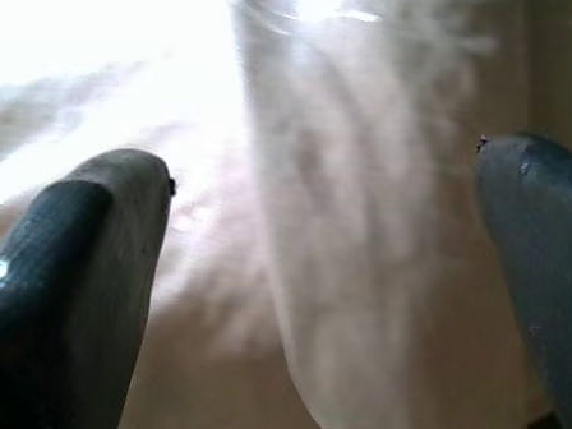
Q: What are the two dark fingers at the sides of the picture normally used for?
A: gripping and picking up objects
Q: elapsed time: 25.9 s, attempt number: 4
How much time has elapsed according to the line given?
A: 25.9 s
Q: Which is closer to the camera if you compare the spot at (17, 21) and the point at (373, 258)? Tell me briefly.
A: I'd say the point at (373, 258).
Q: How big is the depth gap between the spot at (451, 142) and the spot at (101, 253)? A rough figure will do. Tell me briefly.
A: The spot at (451, 142) is farther by 0.10 metres.
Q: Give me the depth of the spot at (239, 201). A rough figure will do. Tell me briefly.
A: It's roughly 0.17 metres from the lens.
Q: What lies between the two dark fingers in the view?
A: a shiny, translucent sheet-like material
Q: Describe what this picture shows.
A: Two dark gripper fingers reach in from the left and right over a blurry, shiny, see-through material on a tan and brightly lit surface.
